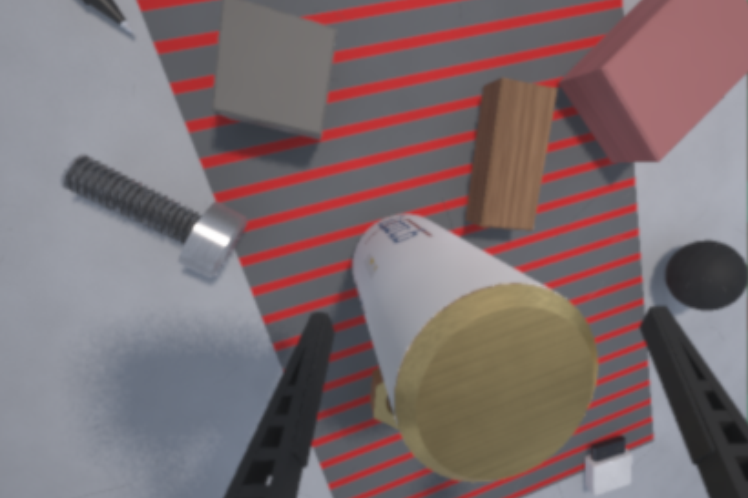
The approach depth from the fingertips to the block located at <666, 62> is about 5.0 inches.
Measured at the fingertips, my distance to the bolt is 5.5 inches.
The camera sees the block located at <509, 154> at a depth of 7.8 inches.
The axial distance from the jaws to the point at <340, 176> is 3.9 inches.
From the fingertips, the distance to the can comes to 1.2 inches.
